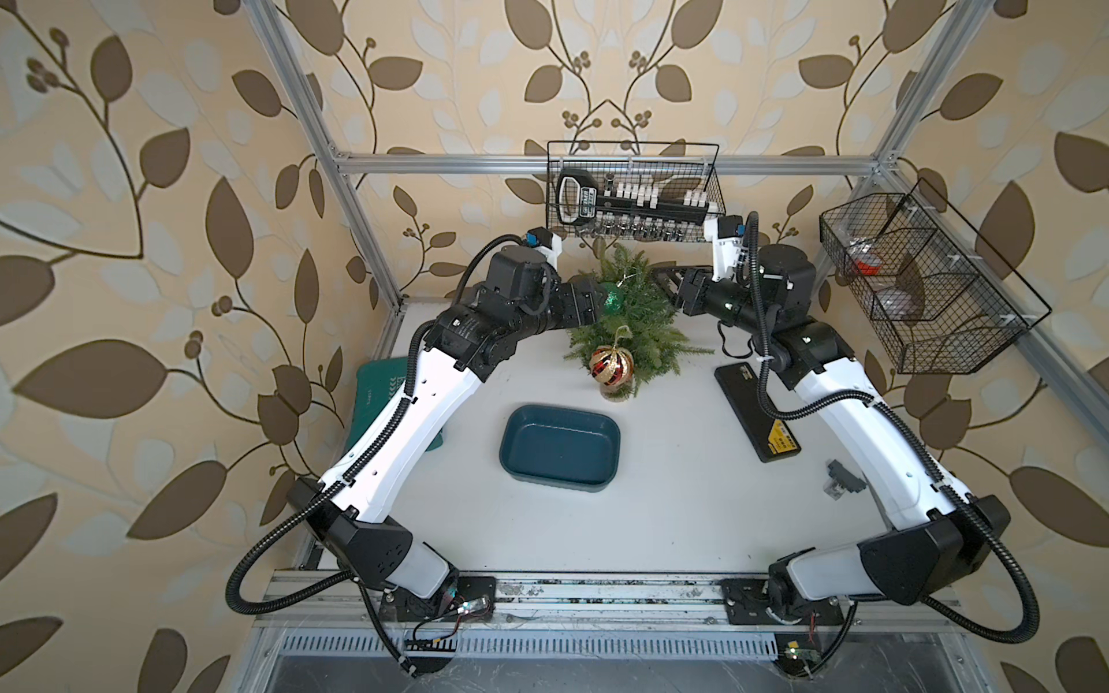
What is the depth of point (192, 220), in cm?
63.9
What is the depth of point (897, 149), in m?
0.89
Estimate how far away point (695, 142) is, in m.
0.91
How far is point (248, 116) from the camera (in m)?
0.73
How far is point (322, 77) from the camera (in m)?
0.83
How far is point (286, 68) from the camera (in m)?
0.79
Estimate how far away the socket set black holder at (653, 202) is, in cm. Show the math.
Edge pixels: (595, 202), (711, 202)
Real size ≈ 22.8 cm
Size in the image = 711 - 595 = 116 px
Focal length ≈ 430 px
Distance = focal length · real size / size in the image = 430 · 22.8 / 116 = 84.5 cm
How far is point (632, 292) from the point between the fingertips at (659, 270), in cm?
8.1
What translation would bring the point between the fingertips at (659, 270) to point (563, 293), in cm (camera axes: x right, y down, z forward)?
-15.5, 4.8, -9.6
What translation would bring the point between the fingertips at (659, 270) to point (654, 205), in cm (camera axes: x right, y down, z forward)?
2.1, -15.3, 14.6
